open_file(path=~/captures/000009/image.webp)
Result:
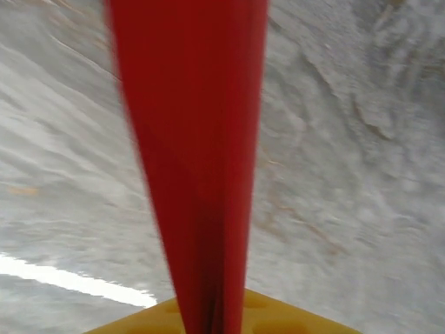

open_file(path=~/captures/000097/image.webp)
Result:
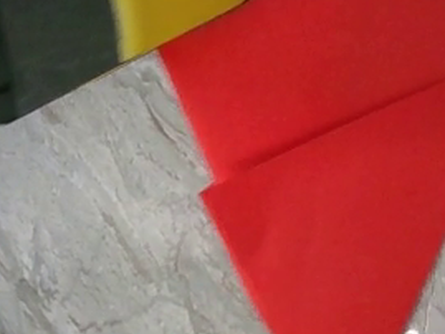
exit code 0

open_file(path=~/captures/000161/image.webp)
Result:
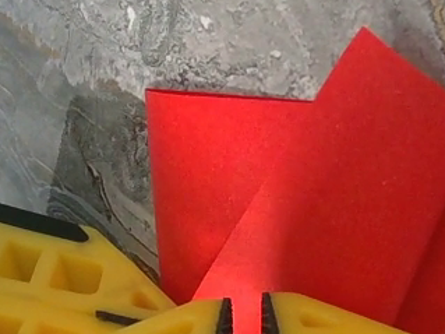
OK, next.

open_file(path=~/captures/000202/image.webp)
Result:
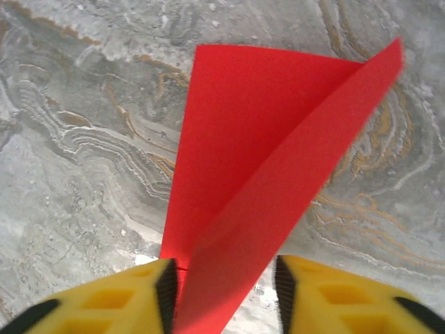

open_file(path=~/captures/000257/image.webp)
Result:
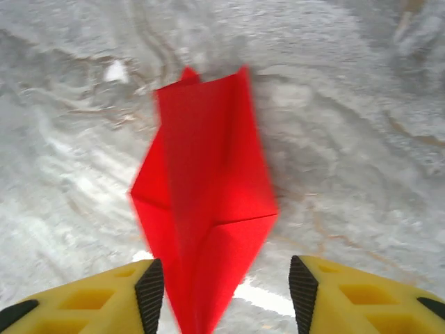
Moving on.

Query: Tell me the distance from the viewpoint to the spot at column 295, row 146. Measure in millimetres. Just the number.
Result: 171
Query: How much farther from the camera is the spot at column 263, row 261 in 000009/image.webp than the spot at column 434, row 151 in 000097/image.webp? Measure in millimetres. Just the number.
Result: 36
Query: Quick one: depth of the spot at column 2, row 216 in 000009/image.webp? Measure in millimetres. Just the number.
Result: 160
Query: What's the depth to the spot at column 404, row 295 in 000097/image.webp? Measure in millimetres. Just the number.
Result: 179
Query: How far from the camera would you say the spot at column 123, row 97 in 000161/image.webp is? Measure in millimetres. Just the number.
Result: 127
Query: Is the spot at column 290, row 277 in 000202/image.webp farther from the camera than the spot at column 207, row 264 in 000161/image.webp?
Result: no
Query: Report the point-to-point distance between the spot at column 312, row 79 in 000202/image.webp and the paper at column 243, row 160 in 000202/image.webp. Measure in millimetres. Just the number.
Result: 42
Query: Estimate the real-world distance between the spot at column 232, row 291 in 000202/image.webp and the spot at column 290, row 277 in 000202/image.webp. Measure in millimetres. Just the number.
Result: 38
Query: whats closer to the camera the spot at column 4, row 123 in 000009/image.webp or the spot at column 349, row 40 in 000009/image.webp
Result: spot at column 4, row 123 in 000009/image.webp
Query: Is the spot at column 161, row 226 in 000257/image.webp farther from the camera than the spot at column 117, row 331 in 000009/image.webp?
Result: yes
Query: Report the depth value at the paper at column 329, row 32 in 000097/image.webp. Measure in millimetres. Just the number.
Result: 173
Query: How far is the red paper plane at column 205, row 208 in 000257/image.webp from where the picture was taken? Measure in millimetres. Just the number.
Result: 166
